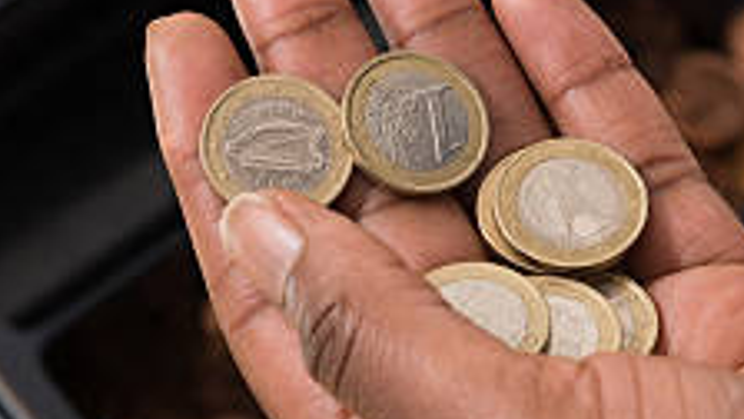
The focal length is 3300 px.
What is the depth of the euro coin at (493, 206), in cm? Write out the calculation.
Edge pixels: (507, 154), (518, 270)
True size ≈ 2.1 cm
Size in the image = √((518 − 507)² + (270 − 154)²) = 117 px
Depth = focal length × true size ÷ size in the image = 3300 × 2.1 ÷ 117 = 59.2 cm
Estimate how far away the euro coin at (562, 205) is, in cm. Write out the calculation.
Edge pixels: (495, 205), (650, 205)
True size ≈ 2.8 cm
Size in the image = 650 − 495 = 155 px
Depth = focal length × true size ÷ size in the image = 3300 × 2.8 ÷ 155 = 59.6 cm
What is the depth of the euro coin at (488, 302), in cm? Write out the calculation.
Edge pixels: (430, 272), (547, 345)
True size ≈ 2.5 cm
Size in the image = √((547 − 430)² + (345 − 272)²) = 138 px
Depth = focal length × true size ÷ size in the image = 3300 × 2.5 ÷ 138 = 59.8 cm
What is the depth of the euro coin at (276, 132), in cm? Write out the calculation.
Edge pixels: (197, 141), (350, 141)
True size ≈ 2.7 cm
Size in the image = 350 − 197 = 153 px
Depth = focal length × true size ÷ size in the image = 3300 × 2.7 ÷ 153 = 58.2 cm
